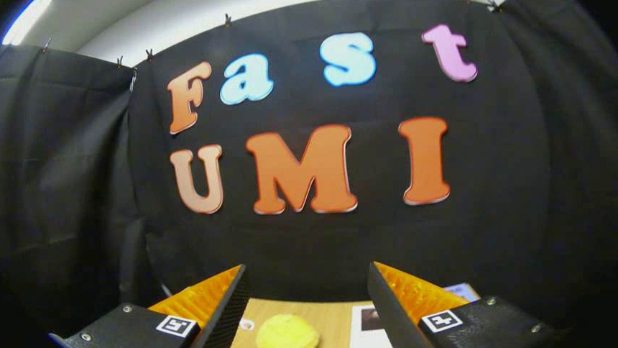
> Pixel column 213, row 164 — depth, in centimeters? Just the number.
89.4
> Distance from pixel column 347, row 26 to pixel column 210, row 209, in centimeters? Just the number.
100.6
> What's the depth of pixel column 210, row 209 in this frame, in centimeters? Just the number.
91.4
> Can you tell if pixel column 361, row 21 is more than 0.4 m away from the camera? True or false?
True.
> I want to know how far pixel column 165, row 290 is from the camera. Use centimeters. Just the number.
104.8
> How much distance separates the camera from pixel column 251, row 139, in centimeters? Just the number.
83.6
